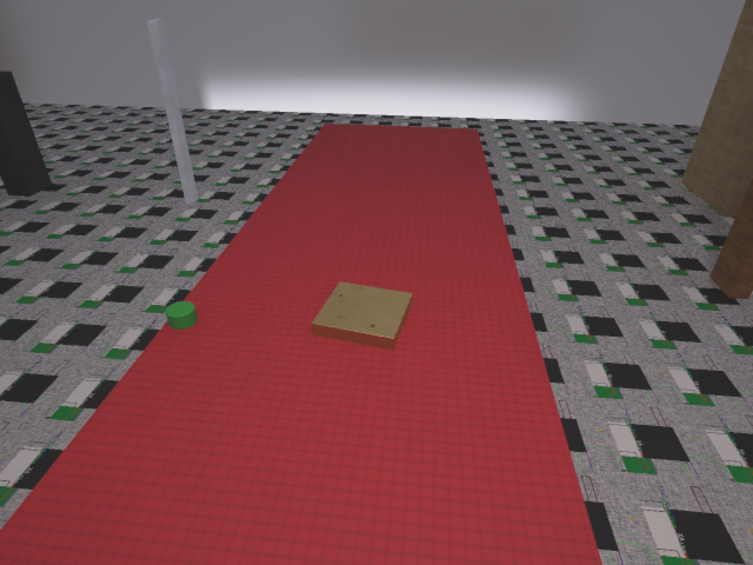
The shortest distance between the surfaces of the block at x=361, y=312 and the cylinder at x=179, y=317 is 7.2 inches.
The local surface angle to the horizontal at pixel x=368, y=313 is 0°.
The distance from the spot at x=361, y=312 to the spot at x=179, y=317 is 10.5 inches.
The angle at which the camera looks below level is 32°.
